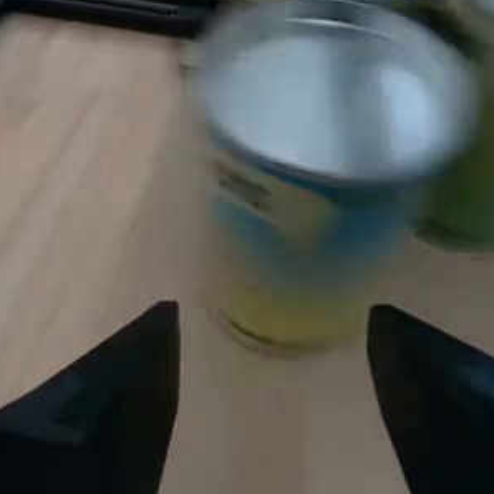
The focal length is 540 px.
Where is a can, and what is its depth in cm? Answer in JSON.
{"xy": [334, 88], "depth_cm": 12.8}
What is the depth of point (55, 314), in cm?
36.1
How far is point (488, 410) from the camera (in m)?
0.067
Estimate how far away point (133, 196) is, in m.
0.422
